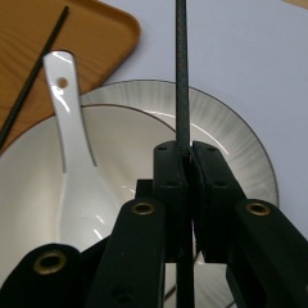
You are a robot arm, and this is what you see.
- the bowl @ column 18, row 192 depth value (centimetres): 15.8
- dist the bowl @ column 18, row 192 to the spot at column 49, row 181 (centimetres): 1.9
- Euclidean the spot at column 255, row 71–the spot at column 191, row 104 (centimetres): 9.7
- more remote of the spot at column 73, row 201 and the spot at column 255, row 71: spot at column 255, row 71
